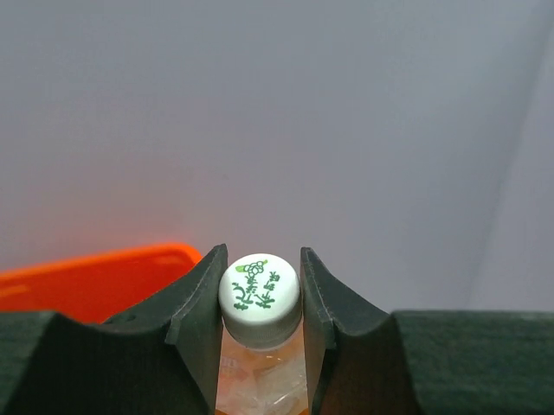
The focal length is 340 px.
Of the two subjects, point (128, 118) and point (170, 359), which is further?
point (128, 118)

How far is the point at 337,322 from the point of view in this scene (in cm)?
7.0

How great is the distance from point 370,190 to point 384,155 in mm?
72

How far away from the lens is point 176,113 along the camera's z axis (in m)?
0.508

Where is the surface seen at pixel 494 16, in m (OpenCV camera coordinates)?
(0.386, -0.351, 0.603)

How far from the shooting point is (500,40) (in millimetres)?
624

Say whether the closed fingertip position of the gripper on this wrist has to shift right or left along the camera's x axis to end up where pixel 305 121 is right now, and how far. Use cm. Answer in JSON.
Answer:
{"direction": "right", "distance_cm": 4.9}

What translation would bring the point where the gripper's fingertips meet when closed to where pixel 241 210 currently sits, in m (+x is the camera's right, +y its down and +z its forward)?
(-0.059, -0.021, 0.445)

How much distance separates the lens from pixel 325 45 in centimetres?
52.9

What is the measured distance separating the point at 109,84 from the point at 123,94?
2.1cm

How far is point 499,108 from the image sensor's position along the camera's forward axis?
2.223 ft

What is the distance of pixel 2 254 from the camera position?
1.611 ft

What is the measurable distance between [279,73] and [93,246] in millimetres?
400

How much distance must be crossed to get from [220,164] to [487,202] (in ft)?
2.001

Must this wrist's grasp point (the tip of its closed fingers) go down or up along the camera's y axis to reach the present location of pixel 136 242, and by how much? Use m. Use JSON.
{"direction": "down", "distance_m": 0.032}

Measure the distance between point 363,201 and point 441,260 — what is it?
0.918 ft

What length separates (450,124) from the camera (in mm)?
657

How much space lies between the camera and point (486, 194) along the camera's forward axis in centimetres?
75.4

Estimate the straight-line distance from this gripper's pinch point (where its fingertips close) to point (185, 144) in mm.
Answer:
422

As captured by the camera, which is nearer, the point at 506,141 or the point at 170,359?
the point at 170,359

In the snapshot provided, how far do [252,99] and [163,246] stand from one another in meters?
0.281

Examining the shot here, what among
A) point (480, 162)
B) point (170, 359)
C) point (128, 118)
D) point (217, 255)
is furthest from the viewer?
point (480, 162)

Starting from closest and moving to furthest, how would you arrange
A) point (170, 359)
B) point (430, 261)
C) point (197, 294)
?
point (170, 359) → point (197, 294) → point (430, 261)

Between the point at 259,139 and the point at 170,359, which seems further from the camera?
the point at 259,139

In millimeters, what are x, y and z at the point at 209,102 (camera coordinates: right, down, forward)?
(-108, -167, 516)

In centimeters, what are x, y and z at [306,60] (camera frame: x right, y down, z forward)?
(4.2, -23.8, 53.0)

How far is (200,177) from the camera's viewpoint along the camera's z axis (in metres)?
0.553
